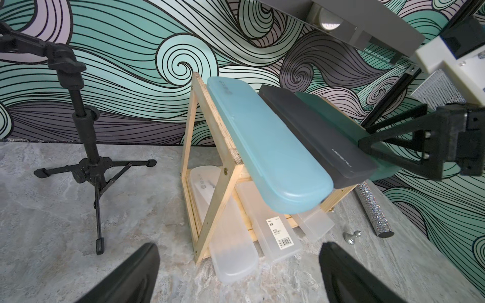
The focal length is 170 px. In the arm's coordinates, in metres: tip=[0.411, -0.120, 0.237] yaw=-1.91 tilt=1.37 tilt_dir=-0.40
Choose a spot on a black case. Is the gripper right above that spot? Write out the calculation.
Black case: pixel (323, 139)
Spot straight below the gripper: below the picture
Error right in the picture ≈ 0.118 m
Error up in the picture ≈ 0.149 m
Picture right, in the arm's axes = (cos(yaw), sin(yaw)) = (cos(-1.91), sin(-1.91)) = (-0.333, -0.943)
Picture up, in the arm's axes = (-sin(yaw), cos(yaw)) = (0.943, -0.333)
Move = error right * picture right + error up * picture up = 0.118 * (-0.333, -0.943) + 0.149 * (0.943, -0.333) = (0.101, -0.161) m
Goal = tip + move = (0.411, -0.120) + (0.101, -0.161) = (0.512, -0.281) m
Length of the move = sqrt(0.101^2 + (-0.161)^2) = 0.190 m
Lined up (within 0.02 m)? 0.190 >= 0.02, so no
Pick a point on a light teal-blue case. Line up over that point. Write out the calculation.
Light teal-blue case: pixel (262, 147)
Spot straight below the gripper: below the picture
Error right in the picture ≈ 0.024 m
Error up in the picture ≈ 0.098 m
Picture right, in the arm's axes = (cos(yaw), sin(yaw)) = (cos(-1.91), sin(-1.91)) = (-0.333, -0.943)
Picture up, in the arm's axes = (-sin(yaw), cos(yaw)) = (0.943, -0.333)
Move = error right * picture right + error up * picture up = 0.024 * (-0.333, -0.943) + 0.098 * (0.943, -0.333) = (0.084, -0.055) m
Goal = tip + move = (0.411, -0.120) + (0.084, -0.055) = (0.495, -0.175) m
Length of the move = sqrt(0.084^2 + (-0.055)^2) = 0.100 m
Lined up already (within 0.02 m)? 0.100 >= 0.02, so no
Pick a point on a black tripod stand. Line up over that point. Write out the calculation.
Black tripod stand: pixel (89, 147)
Spot straight below the gripper: below the picture
Error right in the picture ≈ -0.194 m
Error up in the picture ≈ 0.156 m
Picture right, in the arm's axes = (cos(yaw), sin(yaw)) = (cos(-1.91), sin(-1.91)) = (-0.333, -0.943)
Picture up, in the arm's axes = (-sin(yaw), cos(yaw)) = (0.943, -0.333)
Move = error right * picture right + error up * picture up = -0.194 * (-0.333, -0.943) + 0.156 * (0.943, -0.333) = (0.212, 0.131) m
Goal = tip + move = (0.411, -0.120) + (0.212, 0.131) = (0.623, 0.011) m
Length of the move = sqrt(0.212^2 + 0.131^2) = 0.249 m
Lined up already (within 0.02 m)? 0.249 >= 0.02, so no
